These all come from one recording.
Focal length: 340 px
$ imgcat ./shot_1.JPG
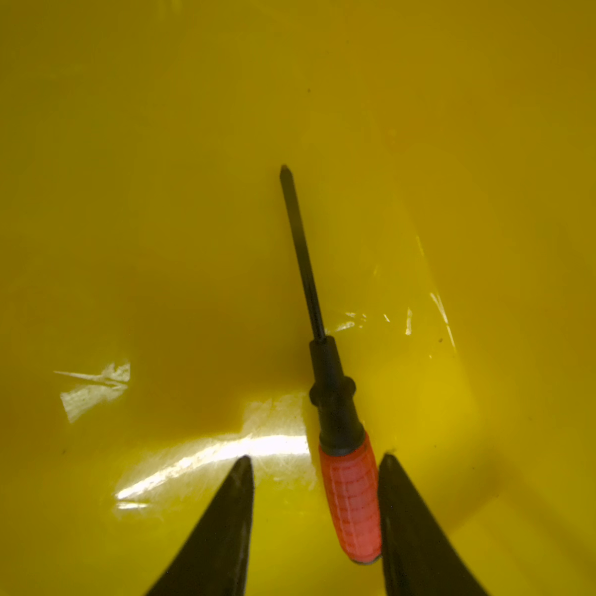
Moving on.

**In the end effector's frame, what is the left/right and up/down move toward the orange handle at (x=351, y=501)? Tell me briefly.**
Move 0.4 in right and 0.6 in down.

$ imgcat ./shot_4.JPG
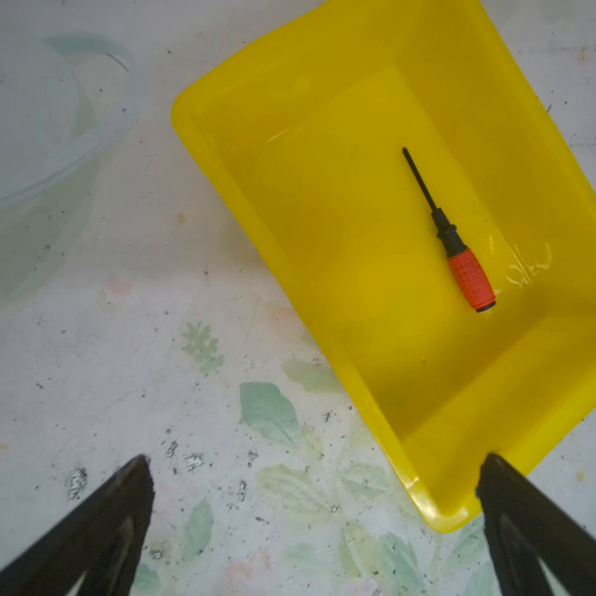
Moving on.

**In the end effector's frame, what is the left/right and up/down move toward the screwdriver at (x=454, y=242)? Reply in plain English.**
3.9 in right and 0.3 in up in the end effector's frame.

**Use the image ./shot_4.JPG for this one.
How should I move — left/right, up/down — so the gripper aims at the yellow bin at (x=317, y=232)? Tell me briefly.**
Move the gripper 0.1 in right and 0.6 in up.

